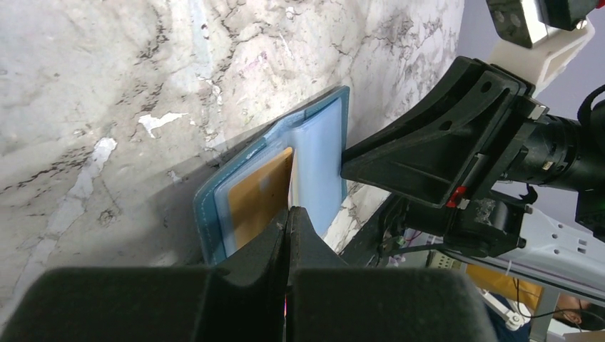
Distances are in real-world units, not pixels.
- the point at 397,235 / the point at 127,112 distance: 38 centimeters.
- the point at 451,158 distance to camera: 22 centimeters.
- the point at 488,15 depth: 57 centimeters.
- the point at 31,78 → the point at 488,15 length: 69 centimeters.
